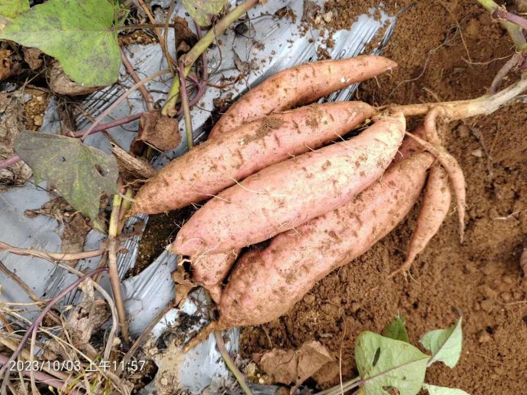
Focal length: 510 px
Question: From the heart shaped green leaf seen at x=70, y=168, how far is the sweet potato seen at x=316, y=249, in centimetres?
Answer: 21 cm.

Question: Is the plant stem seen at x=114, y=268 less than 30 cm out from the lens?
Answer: No.

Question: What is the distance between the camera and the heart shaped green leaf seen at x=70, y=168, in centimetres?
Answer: 38 cm.

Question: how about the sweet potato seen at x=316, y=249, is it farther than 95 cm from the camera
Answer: No.

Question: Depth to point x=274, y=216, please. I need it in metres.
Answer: 0.42 m.

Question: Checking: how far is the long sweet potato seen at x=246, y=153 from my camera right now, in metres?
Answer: 0.42 m.

